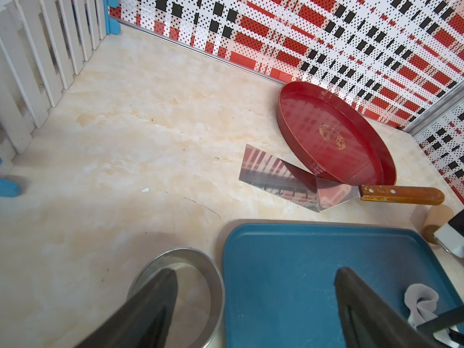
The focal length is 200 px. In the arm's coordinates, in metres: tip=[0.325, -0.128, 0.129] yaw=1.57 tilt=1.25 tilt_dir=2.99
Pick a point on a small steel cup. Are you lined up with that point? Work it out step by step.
Small steel cup: pixel (213, 296)
Spot straight below the gripper: (198, 318)
Offset right in the picture: about 0.009 m
Offset up in the picture: about 0.015 m
Picture right, in the arm's axes = (cos(yaw), sin(yaw)) = (cos(1.57), sin(1.57)) = (0.001, 1.000)
Picture up, in the arm's axes = (-sin(yaw), cos(yaw)) = (-1.000, 0.001)
Move = offset right * picture right + offset up * picture up = 0.009 * (0.001, 1.000) + 0.015 * (-1.000, 0.001) = (-0.015, 0.009) m
Target = tip + move = (0.325, -0.128) + (-0.015, 0.009) = (0.310, -0.119) m
Distance to move = sqrt((-0.015)^2 + 0.009^2) = 0.017 m
Lined up (within 0.02 m)? 0.017 < 0.02, so yes
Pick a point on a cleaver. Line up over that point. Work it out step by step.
Cleaver: pixel (281, 177)
Spot straight below the gripper: (198, 318)
Offset right in the picture: about 0.096 m
Offset up in the picture: about 0.172 m
Picture right, in the arm's axes = (cos(yaw), sin(yaw)) = (cos(1.57), sin(1.57)) = (0.001, 1.000)
Picture up, in the arm's axes = (-sin(yaw), cos(yaw)) = (-1.000, 0.001)
Move = offset right * picture right + offset up * picture up = 0.096 * (0.001, 1.000) + 0.172 * (-1.000, 0.001) = (-0.172, 0.096) m
Target = tip + move = (0.325, -0.128) + (-0.172, 0.096) = (0.153, -0.032) m
Distance to move = sqrt((-0.172)^2 + 0.096^2) = 0.197 m
Already lined up (within 0.02 m)? 0.197 >= 0.02, so no
